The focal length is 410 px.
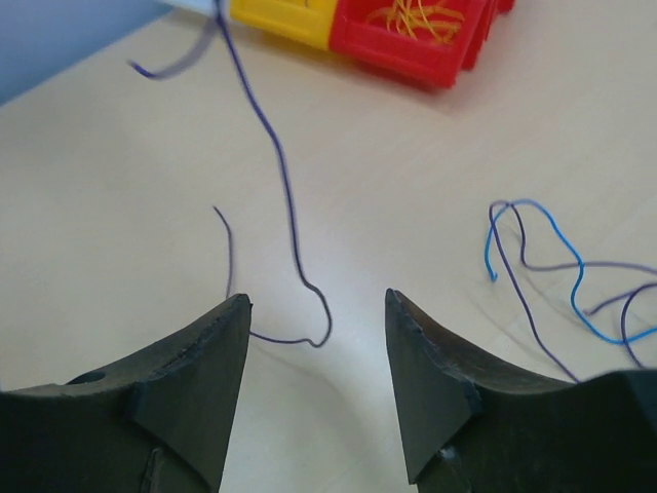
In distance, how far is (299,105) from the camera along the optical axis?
0.376m

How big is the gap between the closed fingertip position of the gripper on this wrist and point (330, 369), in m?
0.123

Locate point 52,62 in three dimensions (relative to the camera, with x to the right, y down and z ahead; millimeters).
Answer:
(-336, -227, 486)

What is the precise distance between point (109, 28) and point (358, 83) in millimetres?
346

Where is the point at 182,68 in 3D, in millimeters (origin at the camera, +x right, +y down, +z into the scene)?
(-157, -191, 425)

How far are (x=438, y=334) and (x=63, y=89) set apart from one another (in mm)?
499

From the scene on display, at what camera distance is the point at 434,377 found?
81 mm

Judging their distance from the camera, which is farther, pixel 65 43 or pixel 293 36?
pixel 65 43

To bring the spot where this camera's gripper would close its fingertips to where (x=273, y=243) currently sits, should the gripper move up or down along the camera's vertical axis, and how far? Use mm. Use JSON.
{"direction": "up", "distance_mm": 23}

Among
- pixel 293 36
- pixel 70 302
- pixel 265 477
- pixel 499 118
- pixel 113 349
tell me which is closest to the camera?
pixel 265 477

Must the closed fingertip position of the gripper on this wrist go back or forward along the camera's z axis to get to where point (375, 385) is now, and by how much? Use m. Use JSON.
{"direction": "forward", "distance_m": 0.100}

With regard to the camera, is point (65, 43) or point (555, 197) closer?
point (555, 197)

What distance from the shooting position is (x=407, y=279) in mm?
280

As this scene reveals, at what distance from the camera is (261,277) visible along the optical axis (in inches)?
11.63

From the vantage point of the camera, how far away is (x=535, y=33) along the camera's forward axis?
38.3 cm

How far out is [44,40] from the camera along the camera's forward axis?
46.7 centimetres

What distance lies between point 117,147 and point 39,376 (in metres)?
0.210

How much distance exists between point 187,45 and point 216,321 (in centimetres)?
43.1

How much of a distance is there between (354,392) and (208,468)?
16.0 cm

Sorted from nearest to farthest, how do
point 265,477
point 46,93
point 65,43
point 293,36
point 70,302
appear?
point 265,477 < point 70,302 < point 293,36 < point 46,93 < point 65,43

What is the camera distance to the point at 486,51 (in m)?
0.380

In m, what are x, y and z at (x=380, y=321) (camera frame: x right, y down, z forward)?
(0.033, 0.048, 0.269)

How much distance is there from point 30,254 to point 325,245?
0.248 meters

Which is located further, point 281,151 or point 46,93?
point 46,93

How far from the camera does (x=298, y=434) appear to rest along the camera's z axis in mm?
242

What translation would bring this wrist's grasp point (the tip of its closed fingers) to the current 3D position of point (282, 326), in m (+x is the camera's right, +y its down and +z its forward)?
(-0.027, 0.033, 0.126)

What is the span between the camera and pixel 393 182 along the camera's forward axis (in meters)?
0.321
